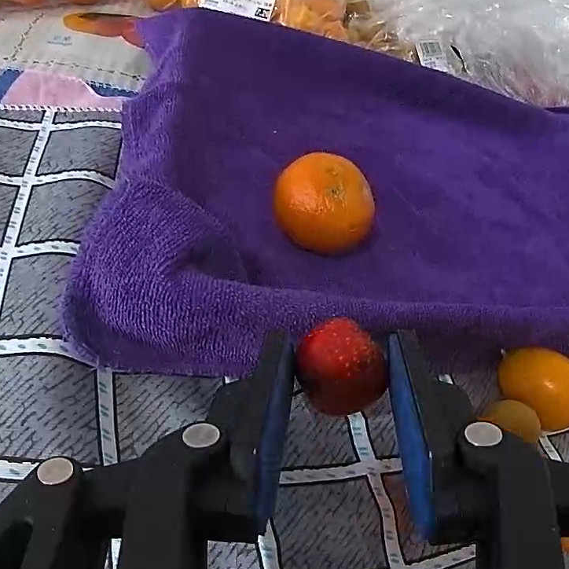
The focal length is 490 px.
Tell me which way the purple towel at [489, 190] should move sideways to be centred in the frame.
left
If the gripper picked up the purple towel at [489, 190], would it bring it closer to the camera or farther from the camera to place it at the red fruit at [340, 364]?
closer
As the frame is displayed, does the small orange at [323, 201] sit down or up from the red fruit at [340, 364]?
up
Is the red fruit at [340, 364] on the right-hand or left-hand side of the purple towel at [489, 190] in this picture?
left
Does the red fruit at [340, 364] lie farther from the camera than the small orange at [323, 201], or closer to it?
closer
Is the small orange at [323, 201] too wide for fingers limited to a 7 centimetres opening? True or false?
false
